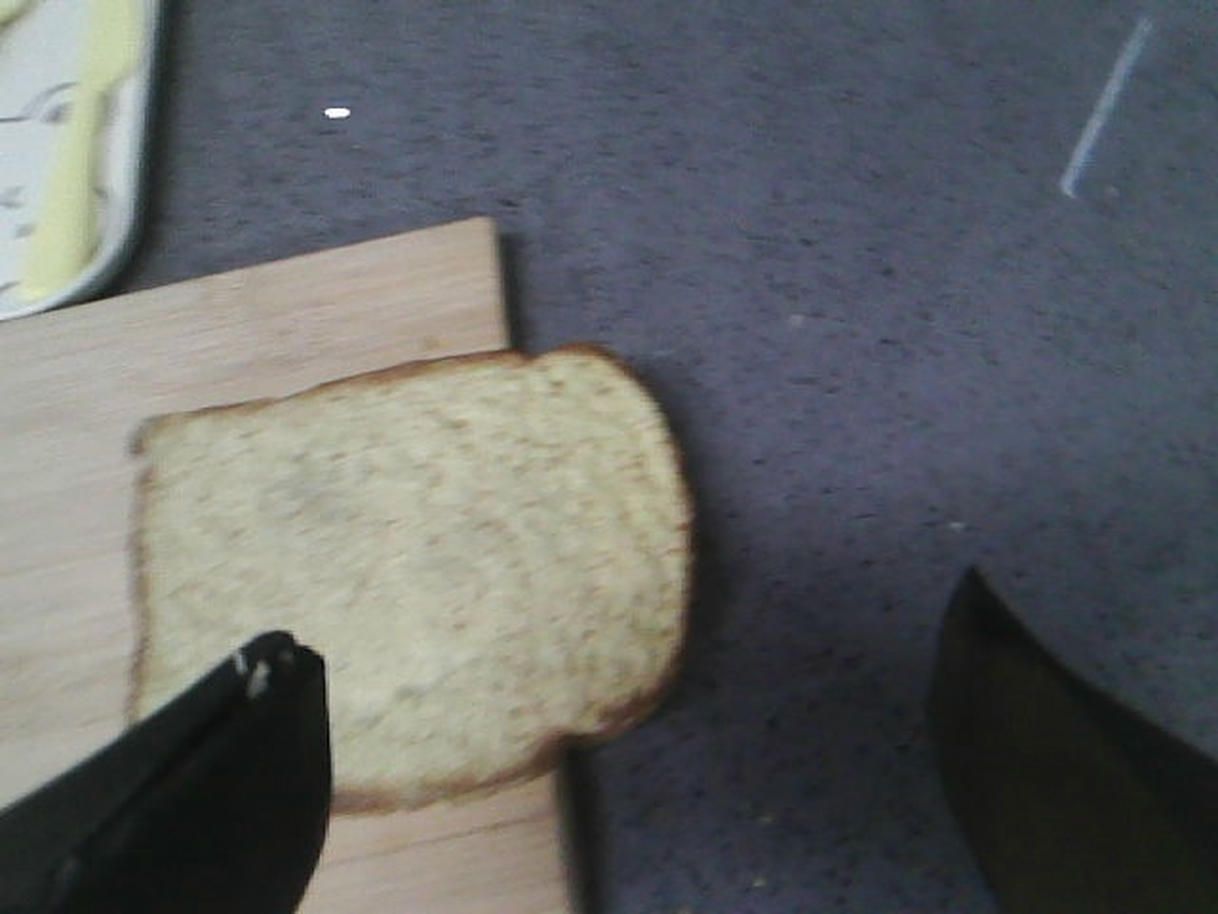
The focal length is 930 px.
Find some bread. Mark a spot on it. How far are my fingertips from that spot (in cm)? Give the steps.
Where the fingertips would meet: at (627, 692), depth ≈ 11.7 cm
Bread: at (463, 528), depth ≈ 24.9 cm
Ahead = object depth − fingertip depth = 24.9 − 11.7 = 13.2 cm
Right of the fingertips ≈ -4.0 cm
Down from the fingertips ≈ -0.7 cm
Distance = √(ahead² + right² + down²) = √(13.2² + (-4.0)² + (-0.7)²) = 13.8 cm
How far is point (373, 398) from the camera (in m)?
0.273
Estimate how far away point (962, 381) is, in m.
0.280
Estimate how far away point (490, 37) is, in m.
0.359
